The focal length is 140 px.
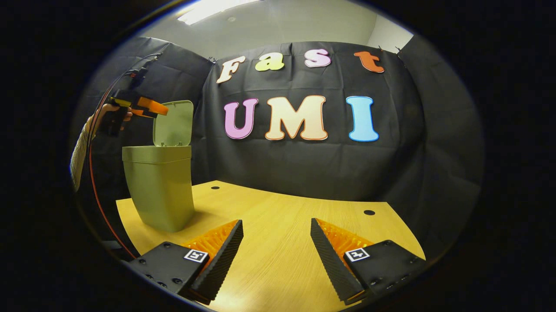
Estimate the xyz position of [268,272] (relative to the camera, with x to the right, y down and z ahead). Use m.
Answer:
(-0.011, 0.236, 0.215)

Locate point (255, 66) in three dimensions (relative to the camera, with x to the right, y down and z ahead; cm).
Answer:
(-14.0, -90.2, 81.1)

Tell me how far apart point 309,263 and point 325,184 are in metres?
0.536

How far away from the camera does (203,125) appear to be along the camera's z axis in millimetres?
1064

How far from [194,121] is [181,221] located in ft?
3.337

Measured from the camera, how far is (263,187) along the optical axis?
0.884 meters

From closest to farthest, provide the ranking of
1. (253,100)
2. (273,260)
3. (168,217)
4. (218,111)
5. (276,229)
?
(273,260) → (168,217) → (276,229) → (253,100) → (218,111)

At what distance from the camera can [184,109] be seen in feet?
1.278

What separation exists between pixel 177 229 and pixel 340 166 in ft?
2.486

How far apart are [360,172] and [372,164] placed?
8.5 centimetres

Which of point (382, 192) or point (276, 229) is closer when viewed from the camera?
point (276, 229)

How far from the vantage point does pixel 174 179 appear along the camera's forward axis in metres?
0.327

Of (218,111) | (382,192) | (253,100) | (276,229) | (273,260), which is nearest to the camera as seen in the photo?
(273,260)

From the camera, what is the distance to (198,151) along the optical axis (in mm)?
1069

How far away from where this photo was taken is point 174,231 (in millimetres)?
306

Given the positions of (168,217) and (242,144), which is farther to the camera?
(242,144)

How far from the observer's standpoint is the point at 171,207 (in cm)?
30.8

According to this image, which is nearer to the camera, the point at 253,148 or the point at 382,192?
the point at 382,192

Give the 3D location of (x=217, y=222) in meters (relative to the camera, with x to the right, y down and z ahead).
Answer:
(-0.185, 0.197, 0.419)

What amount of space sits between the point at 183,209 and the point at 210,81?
1.257 meters

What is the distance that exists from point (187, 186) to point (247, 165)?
20.97 inches

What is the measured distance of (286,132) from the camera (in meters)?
0.777

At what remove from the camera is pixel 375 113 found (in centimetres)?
54.9
